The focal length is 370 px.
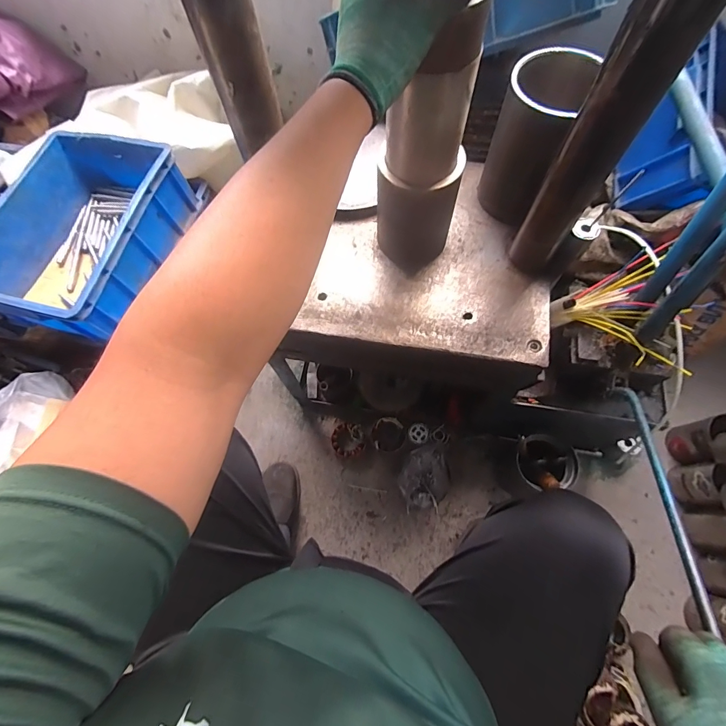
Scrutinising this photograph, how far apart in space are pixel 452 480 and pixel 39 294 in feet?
3.331

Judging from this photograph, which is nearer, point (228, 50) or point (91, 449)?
point (91, 449)

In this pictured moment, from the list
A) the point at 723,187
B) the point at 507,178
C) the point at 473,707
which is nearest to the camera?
the point at 473,707

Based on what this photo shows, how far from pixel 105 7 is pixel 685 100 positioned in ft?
4.000

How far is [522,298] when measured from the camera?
22.48 inches

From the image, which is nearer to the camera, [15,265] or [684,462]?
[15,265]

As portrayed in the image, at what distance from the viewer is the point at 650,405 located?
2.269ft

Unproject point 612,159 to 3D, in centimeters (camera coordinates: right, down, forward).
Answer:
(27.4, -22.4, 41.0)

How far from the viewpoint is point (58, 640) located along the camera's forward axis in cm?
16.5

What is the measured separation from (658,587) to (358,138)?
3.369 feet

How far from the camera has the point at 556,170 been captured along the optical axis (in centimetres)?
44.7

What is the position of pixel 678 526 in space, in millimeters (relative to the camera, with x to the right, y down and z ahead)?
(348, 180, 411)

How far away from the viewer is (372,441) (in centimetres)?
90.0

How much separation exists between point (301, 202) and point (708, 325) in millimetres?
1059

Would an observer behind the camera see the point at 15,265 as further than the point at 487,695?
Yes

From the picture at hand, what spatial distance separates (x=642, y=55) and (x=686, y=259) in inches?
11.67

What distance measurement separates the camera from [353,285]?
59.0 centimetres

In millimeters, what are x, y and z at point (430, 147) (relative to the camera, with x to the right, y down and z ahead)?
(77, -247, 428)

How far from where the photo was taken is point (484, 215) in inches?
24.86

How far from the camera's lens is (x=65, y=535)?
0.582 ft

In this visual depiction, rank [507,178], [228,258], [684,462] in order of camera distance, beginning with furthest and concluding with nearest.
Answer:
[684,462] → [507,178] → [228,258]

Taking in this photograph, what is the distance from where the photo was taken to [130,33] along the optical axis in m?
0.929

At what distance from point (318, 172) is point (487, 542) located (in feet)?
1.447
